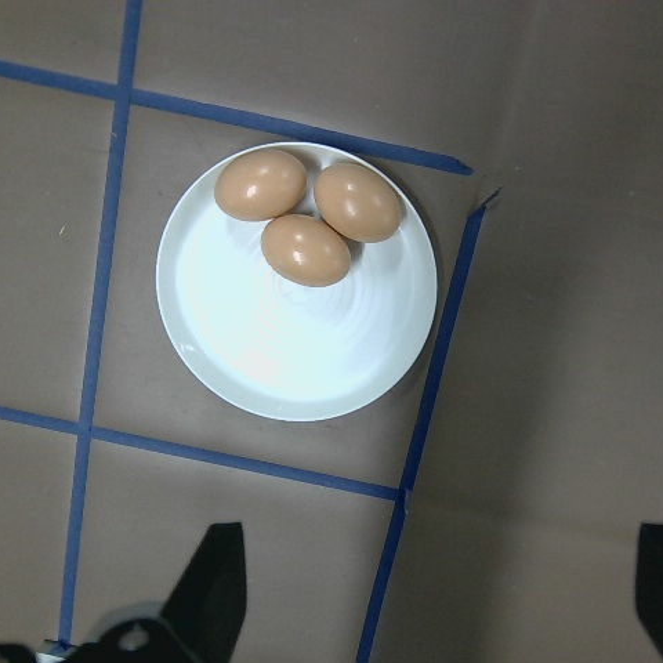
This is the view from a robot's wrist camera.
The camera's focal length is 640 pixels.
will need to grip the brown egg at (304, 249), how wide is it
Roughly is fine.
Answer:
My estimate is 4 centimeters.
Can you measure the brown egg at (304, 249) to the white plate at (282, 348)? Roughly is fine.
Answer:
Estimated: 8 centimeters.
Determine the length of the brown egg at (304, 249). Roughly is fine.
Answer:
That's around 6 centimeters.
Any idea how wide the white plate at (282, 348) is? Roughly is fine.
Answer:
Just about 18 centimeters.
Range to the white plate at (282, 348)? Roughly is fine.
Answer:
It's about 43 centimeters away.
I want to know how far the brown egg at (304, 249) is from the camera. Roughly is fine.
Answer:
About 38 centimeters from the camera.
